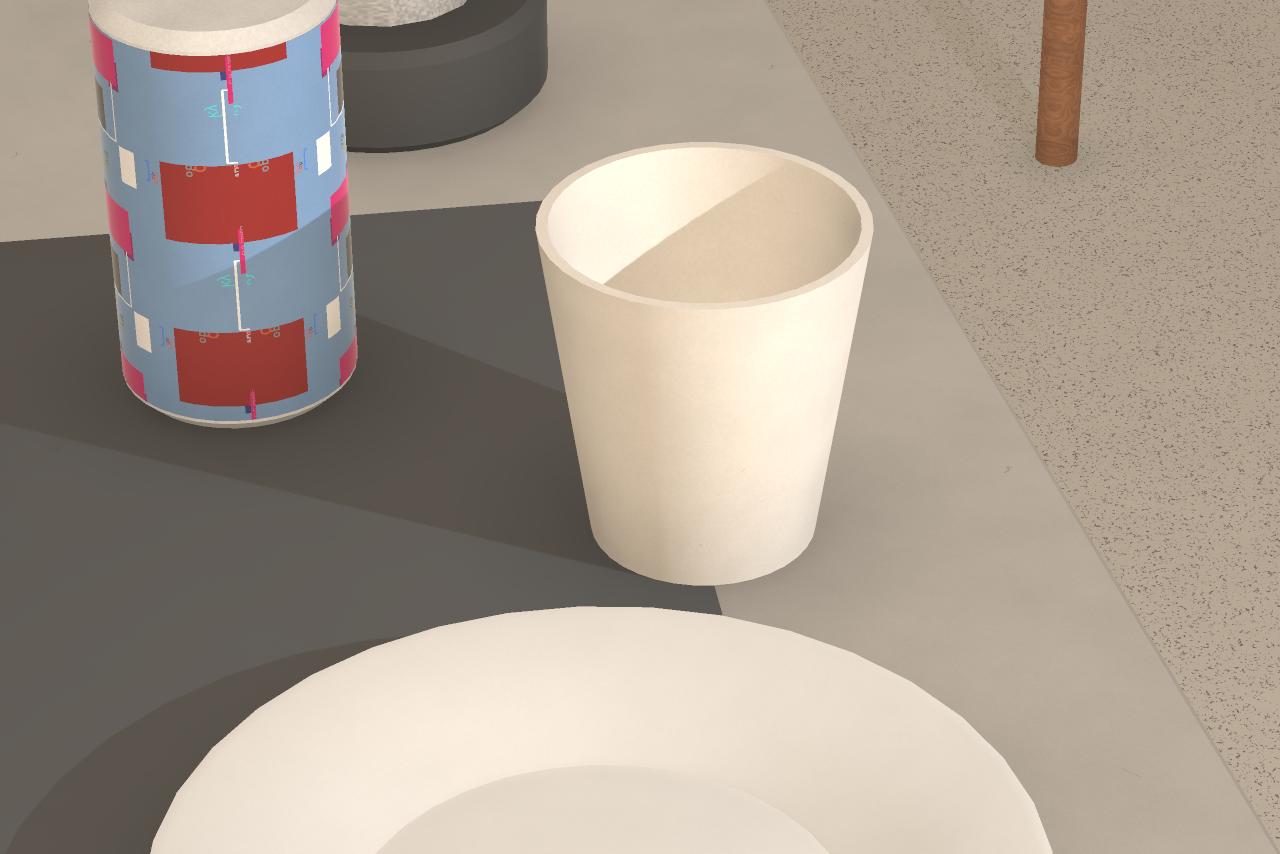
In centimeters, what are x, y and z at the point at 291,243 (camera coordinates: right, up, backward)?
(-9.4, 4.9, -99.6)

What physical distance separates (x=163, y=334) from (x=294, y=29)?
98 mm

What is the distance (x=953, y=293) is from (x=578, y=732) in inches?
57.22

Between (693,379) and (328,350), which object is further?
(328,350)

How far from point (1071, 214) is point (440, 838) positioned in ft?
5.225

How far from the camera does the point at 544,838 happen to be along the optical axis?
86.8 centimetres

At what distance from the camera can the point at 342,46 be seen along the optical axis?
3.757ft

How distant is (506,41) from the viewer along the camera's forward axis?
45.53 inches

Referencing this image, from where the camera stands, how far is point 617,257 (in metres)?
0.975

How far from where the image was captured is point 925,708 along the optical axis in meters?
0.885

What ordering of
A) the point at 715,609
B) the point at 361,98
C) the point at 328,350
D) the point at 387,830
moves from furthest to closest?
the point at 361,98 → the point at 328,350 → the point at 715,609 → the point at 387,830

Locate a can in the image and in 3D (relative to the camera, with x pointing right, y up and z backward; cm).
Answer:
[227, 204], at (-10.9, 5.9, -98.3)

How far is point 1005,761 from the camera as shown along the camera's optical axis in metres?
0.867

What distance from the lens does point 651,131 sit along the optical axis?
117.1cm

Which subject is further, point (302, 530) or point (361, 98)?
point (361, 98)

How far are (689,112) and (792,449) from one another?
0.264 metres

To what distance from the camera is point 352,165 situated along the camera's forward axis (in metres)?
1.154

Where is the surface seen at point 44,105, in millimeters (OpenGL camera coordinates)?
(-191, 103, -1188)
